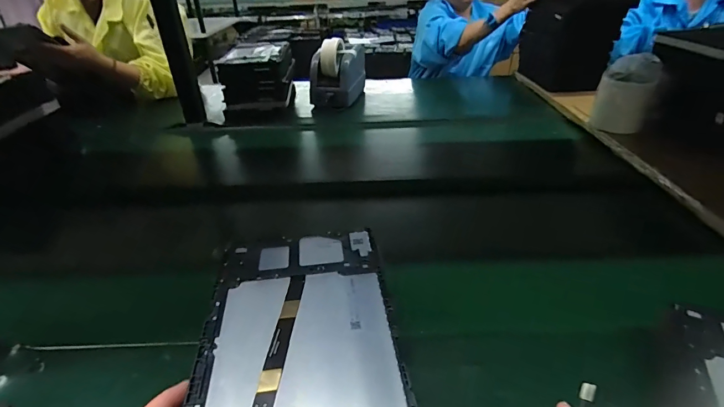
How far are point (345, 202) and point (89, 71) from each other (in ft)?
2.33

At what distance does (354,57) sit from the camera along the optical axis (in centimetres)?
102.2

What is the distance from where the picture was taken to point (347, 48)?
1027mm

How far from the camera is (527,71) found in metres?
1.11

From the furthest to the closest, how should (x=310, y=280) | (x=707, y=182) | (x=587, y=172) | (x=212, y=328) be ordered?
(x=587, y=172) > (x=707, y=182) > (x=310, y=280) > (x=212, y=328)

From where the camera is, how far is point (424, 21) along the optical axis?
1257mm

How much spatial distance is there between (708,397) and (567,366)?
103 mm

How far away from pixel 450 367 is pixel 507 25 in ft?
3.99

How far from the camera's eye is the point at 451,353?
15.70 inches

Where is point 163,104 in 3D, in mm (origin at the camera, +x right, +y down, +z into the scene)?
(-584, -292, 1136)

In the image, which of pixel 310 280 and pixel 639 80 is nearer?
pixel 310 280

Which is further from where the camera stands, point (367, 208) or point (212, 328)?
point (367, 208)

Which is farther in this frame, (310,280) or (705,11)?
(705,11)

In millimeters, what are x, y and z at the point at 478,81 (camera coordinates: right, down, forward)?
(414, -434, 1371)

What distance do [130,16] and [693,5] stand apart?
1.64 m

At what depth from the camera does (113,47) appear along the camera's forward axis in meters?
1.14

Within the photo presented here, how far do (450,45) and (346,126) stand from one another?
424 mm

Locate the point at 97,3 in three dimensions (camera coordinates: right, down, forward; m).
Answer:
(-0.786, -0.595, 1.145)

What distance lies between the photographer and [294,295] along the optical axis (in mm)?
333

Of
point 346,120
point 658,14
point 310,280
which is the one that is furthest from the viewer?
point 658,14

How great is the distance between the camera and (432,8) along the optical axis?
1.24 m

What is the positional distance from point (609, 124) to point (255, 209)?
2.487 ft

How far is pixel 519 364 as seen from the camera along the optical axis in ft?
1.27
